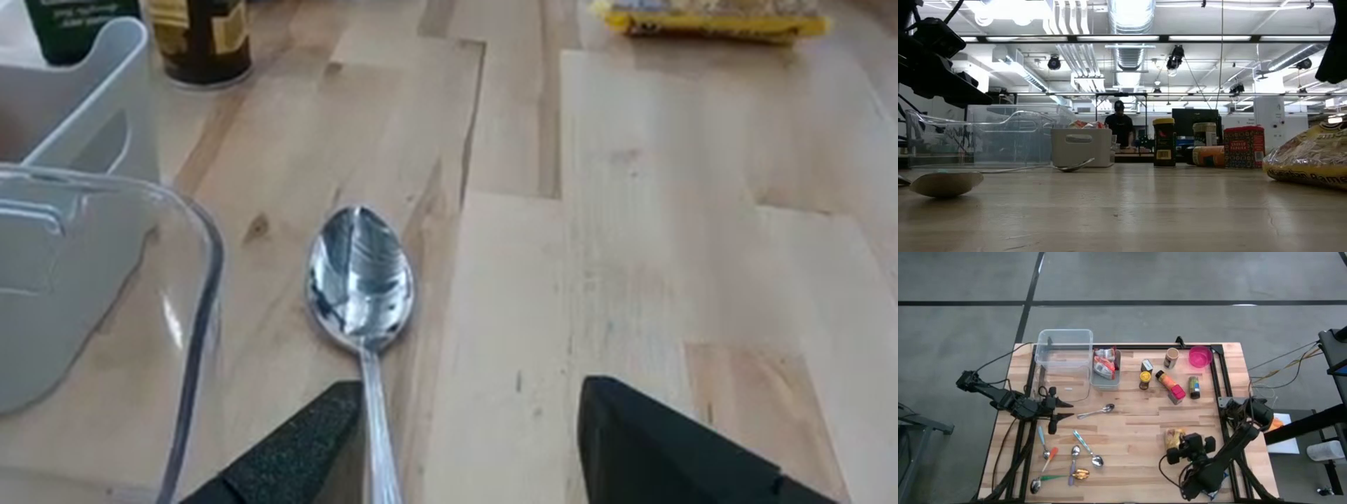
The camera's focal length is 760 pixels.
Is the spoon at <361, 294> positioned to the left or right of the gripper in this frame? left
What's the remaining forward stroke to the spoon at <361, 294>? ~15.6 cm
